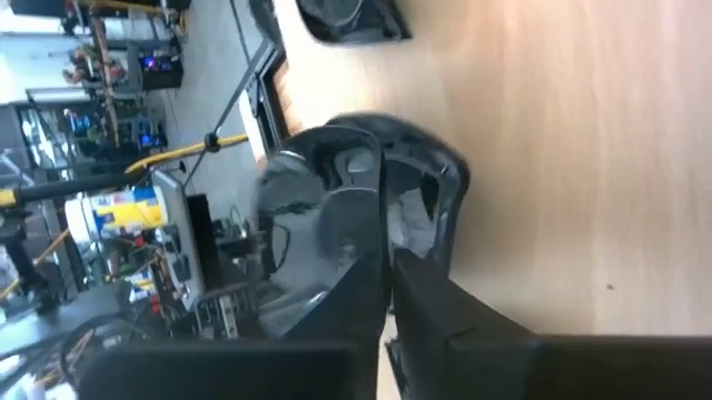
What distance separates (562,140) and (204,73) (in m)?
4.22

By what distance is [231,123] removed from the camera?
3406 millimetres

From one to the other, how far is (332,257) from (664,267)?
0.305 feet

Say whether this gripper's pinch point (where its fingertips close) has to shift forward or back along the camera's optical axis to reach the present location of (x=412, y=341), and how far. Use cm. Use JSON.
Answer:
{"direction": "back", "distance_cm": 2.6}

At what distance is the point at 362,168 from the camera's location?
4.94 inches

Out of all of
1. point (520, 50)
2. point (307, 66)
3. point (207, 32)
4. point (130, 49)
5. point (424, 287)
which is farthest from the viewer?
point (130, 49)

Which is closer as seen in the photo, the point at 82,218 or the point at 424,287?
the point at 424,287

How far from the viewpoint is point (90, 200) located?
2.834 feet

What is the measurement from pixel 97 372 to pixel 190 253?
2.854 feet

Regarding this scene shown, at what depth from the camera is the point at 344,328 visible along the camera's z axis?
60mm

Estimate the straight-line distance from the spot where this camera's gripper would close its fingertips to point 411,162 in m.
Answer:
0.04

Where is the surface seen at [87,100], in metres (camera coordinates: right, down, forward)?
(-3.330, -1.277, 4.476)

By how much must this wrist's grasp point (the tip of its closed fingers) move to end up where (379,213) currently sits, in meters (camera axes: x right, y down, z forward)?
(-0.002, -0.015, 0.010)

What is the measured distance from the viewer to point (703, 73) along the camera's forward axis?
0.258ft

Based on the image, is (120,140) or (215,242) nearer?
(215,242)

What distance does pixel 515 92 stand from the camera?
114mm

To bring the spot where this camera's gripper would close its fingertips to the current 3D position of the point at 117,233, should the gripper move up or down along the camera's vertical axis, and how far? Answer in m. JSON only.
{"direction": "down", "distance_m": 0.060}

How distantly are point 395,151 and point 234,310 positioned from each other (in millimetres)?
307

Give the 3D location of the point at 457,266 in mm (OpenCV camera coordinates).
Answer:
(43, 26, 149)

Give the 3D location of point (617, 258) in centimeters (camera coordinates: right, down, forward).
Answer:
(7.4, 1.6, 10.0)

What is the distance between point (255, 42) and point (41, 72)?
306.7cm

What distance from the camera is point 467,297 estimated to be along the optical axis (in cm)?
7.3

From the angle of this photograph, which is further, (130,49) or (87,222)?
(130,49)

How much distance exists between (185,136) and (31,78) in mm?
1669

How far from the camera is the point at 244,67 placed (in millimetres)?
2918

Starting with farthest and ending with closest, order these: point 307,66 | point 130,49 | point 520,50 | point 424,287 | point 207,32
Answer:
point 130,49 → point 207,32 → point 307,66 → point 520,50 → point 424,287

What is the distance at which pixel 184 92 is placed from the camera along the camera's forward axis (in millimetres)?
4584
